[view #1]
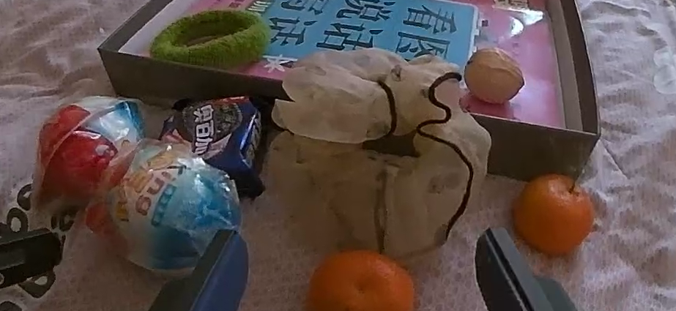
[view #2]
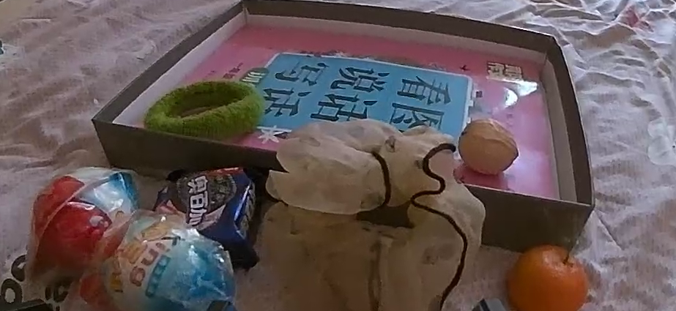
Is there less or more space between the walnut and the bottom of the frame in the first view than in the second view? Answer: More.
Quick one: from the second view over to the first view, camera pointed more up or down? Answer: Down.
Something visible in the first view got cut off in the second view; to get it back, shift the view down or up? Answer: Down.
